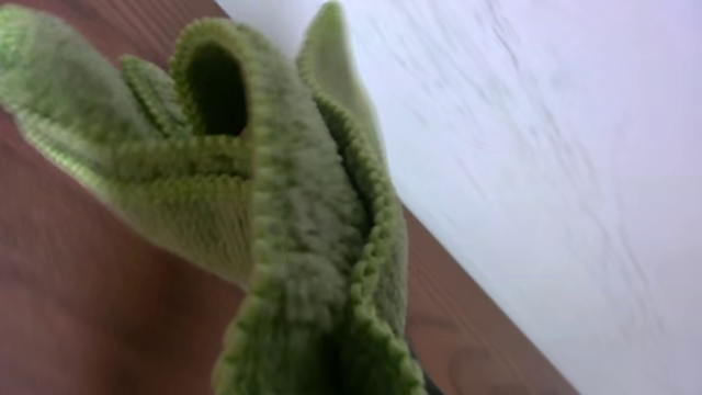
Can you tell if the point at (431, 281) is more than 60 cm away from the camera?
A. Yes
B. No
B
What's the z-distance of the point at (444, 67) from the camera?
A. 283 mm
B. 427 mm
A
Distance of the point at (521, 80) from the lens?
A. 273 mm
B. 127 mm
A
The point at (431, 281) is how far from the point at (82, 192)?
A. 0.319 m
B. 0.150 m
A
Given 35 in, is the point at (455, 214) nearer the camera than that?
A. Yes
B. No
A
